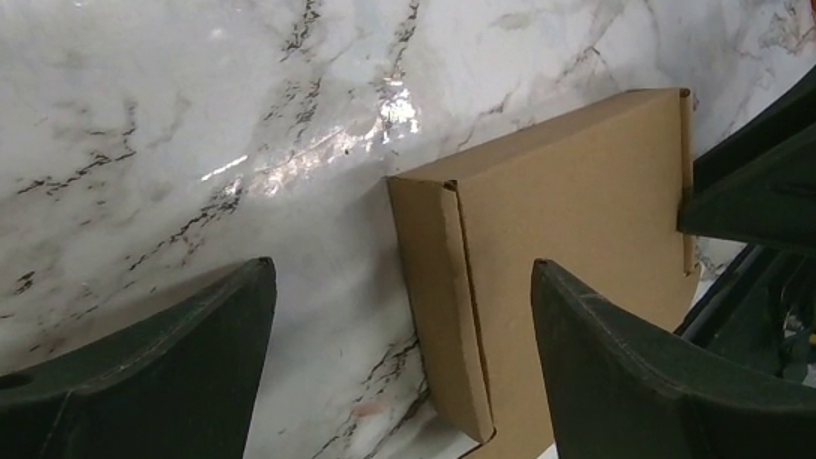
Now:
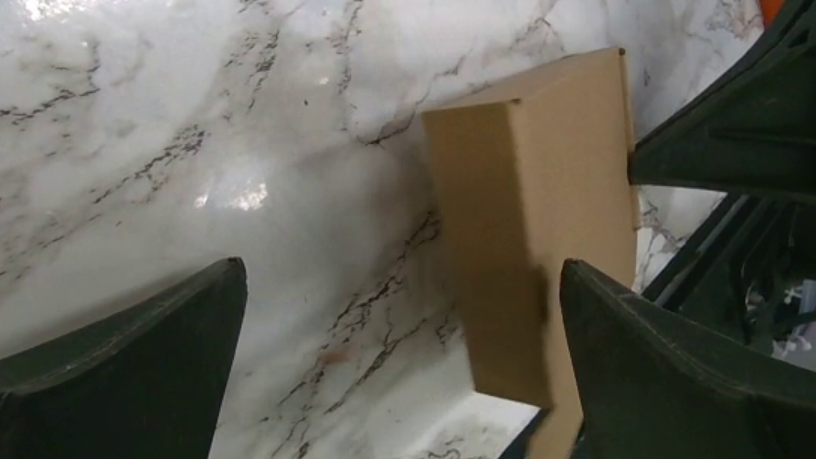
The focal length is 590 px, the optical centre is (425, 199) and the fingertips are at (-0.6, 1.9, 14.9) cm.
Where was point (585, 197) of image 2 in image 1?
[635, 250]
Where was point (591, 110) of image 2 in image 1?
[644, 156]
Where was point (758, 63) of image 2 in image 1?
out of view
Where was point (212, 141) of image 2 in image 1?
[249, 199]
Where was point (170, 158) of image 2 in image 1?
[206, 218]
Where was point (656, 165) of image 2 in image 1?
[710, 217]
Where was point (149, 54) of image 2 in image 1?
[186, 112]
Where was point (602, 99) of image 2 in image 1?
[654, 141]
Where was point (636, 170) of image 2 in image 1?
[687, 220]
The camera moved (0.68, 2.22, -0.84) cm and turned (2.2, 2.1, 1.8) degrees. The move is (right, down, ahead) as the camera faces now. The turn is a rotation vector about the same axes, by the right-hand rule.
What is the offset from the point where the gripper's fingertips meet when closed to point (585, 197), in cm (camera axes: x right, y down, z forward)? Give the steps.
In image 1: (635, 250)
Lens distortion: small
Corrected for the turn = (635, 250) rotated by (-2.2, -2.1, -1.8) degrees = (614, 266)
Parallax in y = 266 − 197 = 69 px
Pixels from centre = 266 − 199 = 67 px
Depth = (focal length × move down − pixels from centre × move ahead) / parallax = (590 × 2.22 − 67 × (-0.84)) / 69 = (1309.8 − (-56.28)) / 69 = 1366.08 / 69 = 19.8 cm
Right of the camera = (x − centre x) × depth / focal length = (585 − 425) × 19.8 / 590 = 5.4 cm
Down from the camera = (y − centre y) × depth / focal length = (197 − 199) × 19.8 / 590 = -0.1 cm
Offset = (right, down, depth) − fingertips = (5.4, -0.1, 19.8) − (-0.6, 1.9, 14.9) = (6.0, -2.0, 4.9) cm
Between the fingers? no
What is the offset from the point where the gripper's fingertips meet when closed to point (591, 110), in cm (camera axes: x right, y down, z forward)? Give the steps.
In image 1: (644, 156)
Lens distortion: small
Corrected for the turn = (644, 156) rotated by (-2.2, -2.1, -1.8) degrees = (618, 173)
Parallax in y = 173 − 110 = 63 px
Pixels from centre = 173 − 199 = -26 px
Depth = (focal length × move down − pixels from centre × move ahead) / parallax = (590 × 2.22 − (-26) × (-0.84)) / 63 = (1309.8 − 21.84) / 63 = 1287.96 / 63 = 20.4 cm
Right of the camera = (x − centre x) × depth / focal length = (591 − 425) × 20.4 / 590 = 5.7 cm
Down from the camera = (y − centre y) × depth / focal length = (110 − 199) × 20.4 / 590 = -3.1 cm
Offset = (right, down, depth) − fingertips = (5.7, -3.1, 20.4) − (-0.6, 1.9, 14.9) = (6.3, -5.0, 5.5) cm
Between the fingers? no
